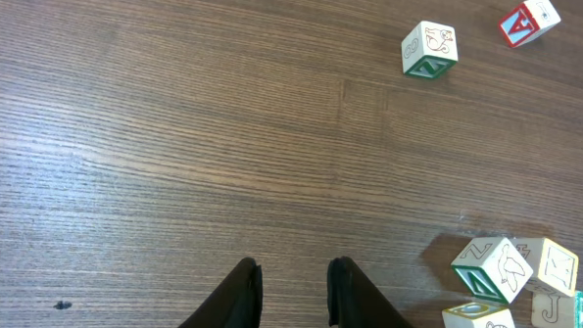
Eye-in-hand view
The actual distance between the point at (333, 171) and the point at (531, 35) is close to 22.7 cm.
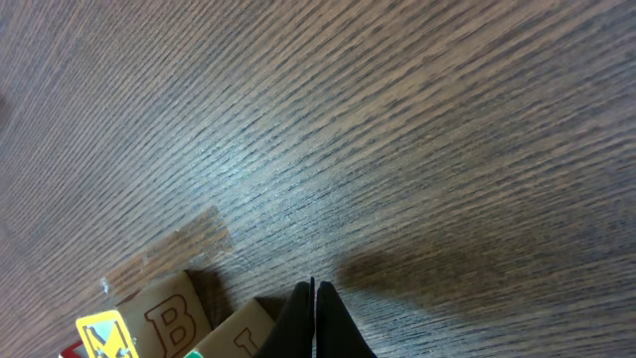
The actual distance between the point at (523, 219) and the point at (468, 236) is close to 1.3 cm.
